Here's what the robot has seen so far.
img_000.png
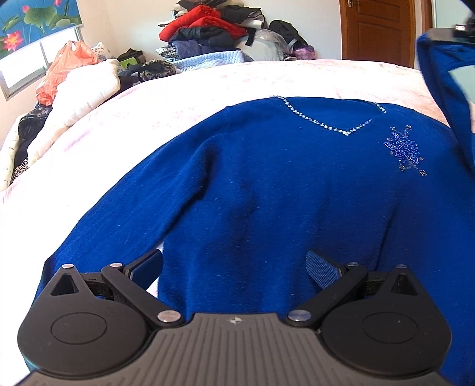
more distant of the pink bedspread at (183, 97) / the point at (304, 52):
the point at (304, 52)
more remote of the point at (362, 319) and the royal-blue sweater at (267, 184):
the royal-blue sweater at (267, 184)
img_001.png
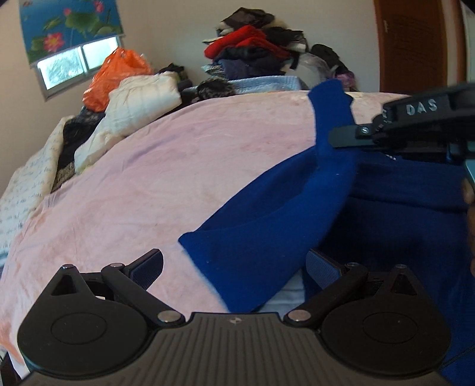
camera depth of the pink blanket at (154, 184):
0.378 m
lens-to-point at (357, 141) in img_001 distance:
0.154 m
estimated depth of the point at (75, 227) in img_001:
0.316 m
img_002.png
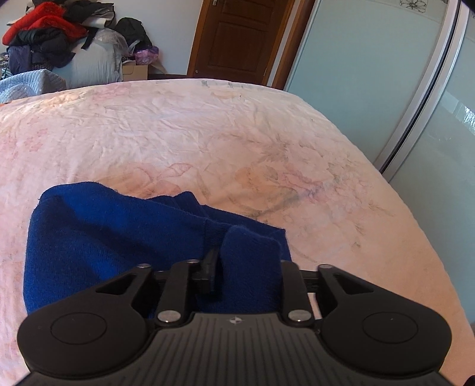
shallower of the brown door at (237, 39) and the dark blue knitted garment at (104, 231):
the dark blue knitted garment
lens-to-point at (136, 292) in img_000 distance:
0.073 m
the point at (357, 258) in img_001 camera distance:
0.191 m
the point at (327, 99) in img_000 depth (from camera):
0.326 m
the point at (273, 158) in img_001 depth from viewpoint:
0.372 m
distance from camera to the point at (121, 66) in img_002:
1.336 m
